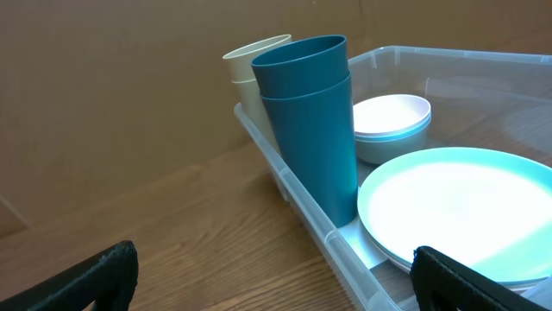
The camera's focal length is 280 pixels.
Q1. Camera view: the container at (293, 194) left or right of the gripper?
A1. right

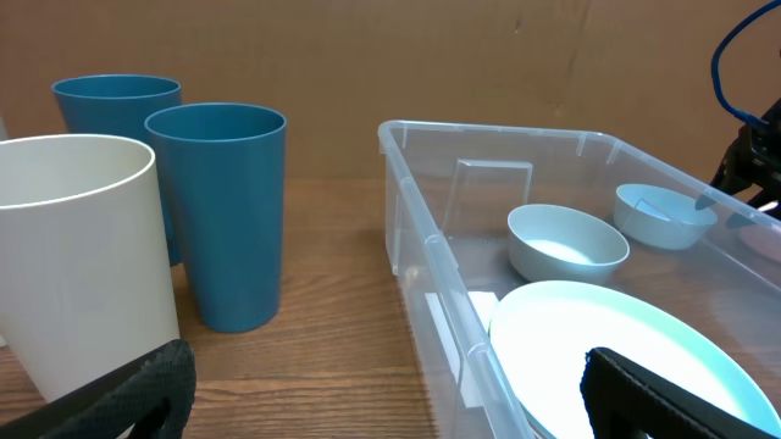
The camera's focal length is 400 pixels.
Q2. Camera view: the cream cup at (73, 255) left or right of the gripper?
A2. left

